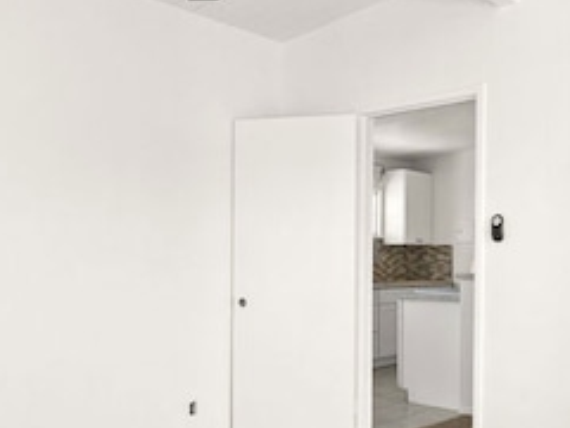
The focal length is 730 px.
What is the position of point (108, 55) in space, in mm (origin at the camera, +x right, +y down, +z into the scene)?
(-908, -801, 3846)

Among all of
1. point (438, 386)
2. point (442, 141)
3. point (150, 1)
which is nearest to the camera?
point (150, 1)

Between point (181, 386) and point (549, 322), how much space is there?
202 centimetres

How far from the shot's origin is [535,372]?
343 centimetres

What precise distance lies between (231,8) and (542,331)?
2418mm

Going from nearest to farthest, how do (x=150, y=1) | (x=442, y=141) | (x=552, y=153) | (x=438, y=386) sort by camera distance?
1. (x=552, y=153)
2. (x=150, y=1)
3. (x=438, y=386)
4. (x=442, y=141)

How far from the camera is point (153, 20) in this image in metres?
4.08

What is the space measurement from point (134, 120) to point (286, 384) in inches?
68.8

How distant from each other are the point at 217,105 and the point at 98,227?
1.12 metres

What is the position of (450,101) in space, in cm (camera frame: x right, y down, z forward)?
(86, -58, 387)

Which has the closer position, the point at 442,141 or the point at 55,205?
the point at 55,205

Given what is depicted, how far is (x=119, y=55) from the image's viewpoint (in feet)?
12.8

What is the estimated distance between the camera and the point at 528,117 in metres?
3.53

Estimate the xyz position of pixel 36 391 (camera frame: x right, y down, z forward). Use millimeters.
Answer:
(-1184, 851, 3454)

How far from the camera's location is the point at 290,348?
170 inches

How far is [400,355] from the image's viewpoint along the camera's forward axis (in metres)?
5.91

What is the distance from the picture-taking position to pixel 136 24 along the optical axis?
3996 millimetres

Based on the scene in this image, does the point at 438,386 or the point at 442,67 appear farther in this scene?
the point at 438,386

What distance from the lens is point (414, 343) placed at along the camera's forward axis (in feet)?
18.8

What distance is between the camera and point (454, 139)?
6.73 metres

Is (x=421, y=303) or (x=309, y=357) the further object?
(x=421, y=303)

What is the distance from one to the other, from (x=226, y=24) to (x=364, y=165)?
3.87 feet

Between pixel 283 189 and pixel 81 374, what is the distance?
62.2 inches
